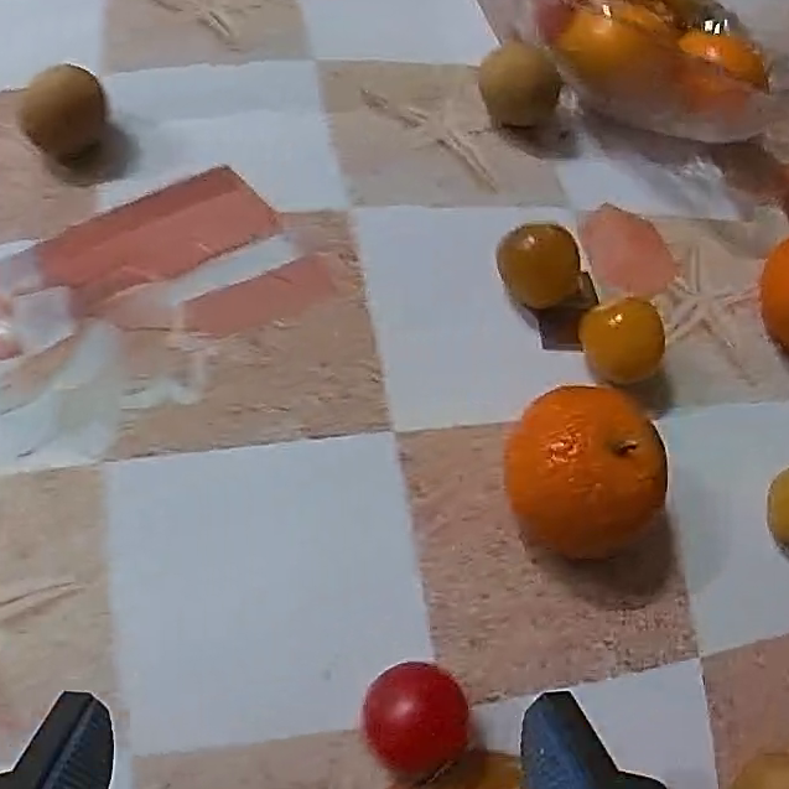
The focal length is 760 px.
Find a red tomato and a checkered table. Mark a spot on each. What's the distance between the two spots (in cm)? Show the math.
Red tomato: at (415, 716), depth ≈ 13.8 cm
Checkered table: at (260, 577), depth ≈ 16.1 cm
Difference in the image plane ≈ 3.9 cm
Depth difference = 16.1 - 13.8 = 2.3 cm
Total distance = sqrt(difference in the image plane^2 + depth difference^2) = sqrt(3.9^2 + 2.3^2) = 4.5 cm
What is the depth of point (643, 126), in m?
0.204
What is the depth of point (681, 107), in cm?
18.4
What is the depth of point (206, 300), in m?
0.179
